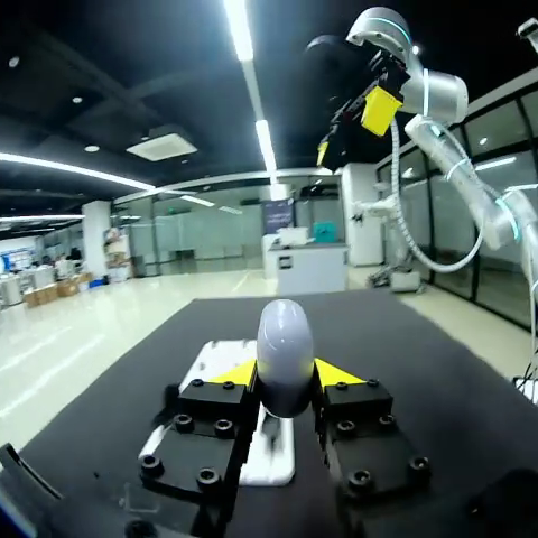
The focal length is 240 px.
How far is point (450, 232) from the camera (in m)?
2.752
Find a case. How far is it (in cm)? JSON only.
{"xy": [286, 351], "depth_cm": 9.9}
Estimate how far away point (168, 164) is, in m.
4.211
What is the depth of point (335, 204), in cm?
498.9
